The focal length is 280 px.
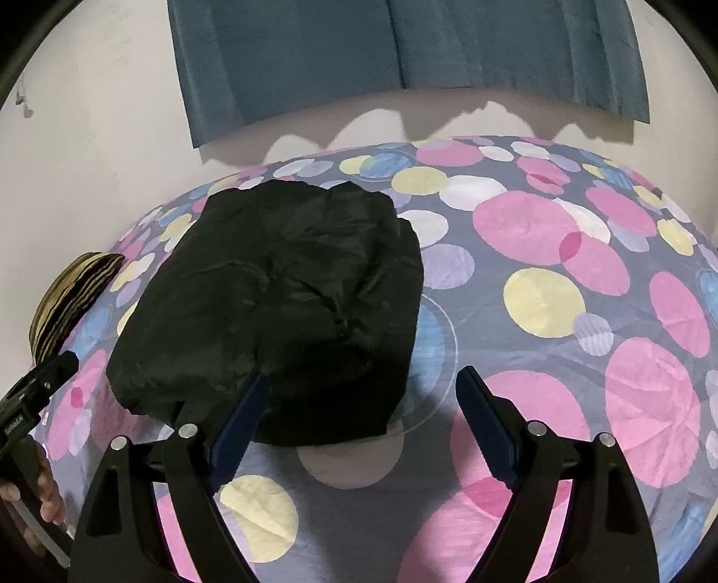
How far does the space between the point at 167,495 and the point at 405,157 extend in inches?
26.91

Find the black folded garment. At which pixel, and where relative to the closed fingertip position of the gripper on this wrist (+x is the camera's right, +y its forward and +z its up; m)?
(278,304), offset (-0.056, 0.045, 0.033)

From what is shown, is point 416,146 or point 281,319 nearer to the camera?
point 281,319

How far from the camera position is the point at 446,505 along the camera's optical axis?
13.6cm

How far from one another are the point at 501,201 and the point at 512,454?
0.422m

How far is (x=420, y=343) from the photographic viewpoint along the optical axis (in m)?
0.240

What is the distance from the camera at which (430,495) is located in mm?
144

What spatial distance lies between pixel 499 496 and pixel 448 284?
21.4cm

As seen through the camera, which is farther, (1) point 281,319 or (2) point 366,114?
(2) point 366,114

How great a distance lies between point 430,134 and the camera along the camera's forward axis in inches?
30.80

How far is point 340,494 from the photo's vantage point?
15.3 cm

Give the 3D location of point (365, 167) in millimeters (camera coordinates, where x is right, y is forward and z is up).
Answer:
(6, 549, 284)

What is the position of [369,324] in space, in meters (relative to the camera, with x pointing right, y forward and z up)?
(0.004, 0.185, -0.017)

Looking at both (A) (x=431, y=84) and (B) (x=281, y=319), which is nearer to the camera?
(B) (x=281, y=319)

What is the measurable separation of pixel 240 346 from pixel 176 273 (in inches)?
5.19

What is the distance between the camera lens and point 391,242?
0.244m

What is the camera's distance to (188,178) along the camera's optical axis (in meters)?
0.862

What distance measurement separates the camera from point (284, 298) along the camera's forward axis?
0.180 meters
